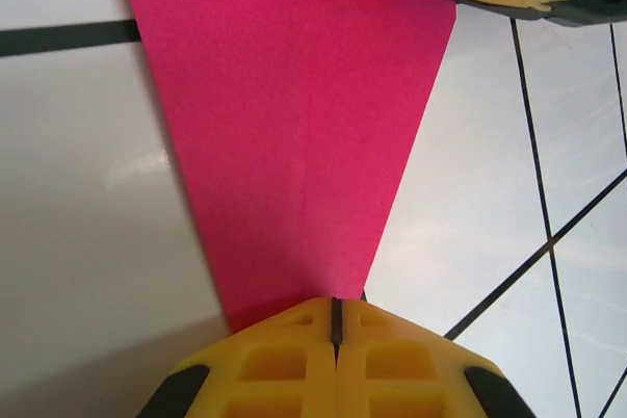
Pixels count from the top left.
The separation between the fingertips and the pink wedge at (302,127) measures 45 millimeters.
